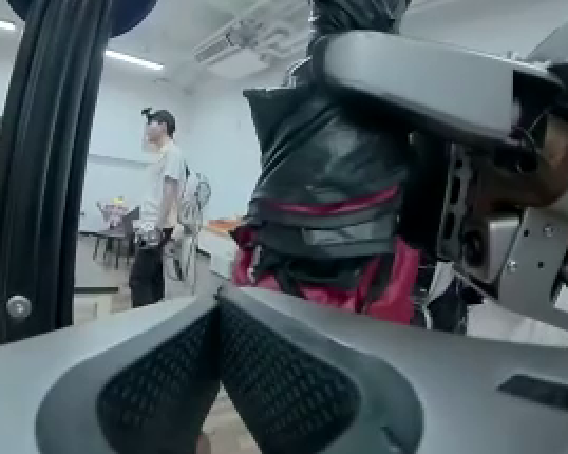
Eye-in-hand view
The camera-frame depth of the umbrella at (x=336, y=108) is 4.9 in.
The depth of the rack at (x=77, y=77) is 5.2 in.
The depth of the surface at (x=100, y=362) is 2.7 in.
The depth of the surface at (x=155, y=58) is 162.8 in.
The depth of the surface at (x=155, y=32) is 140.7 in.
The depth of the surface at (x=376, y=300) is 5.8 in.
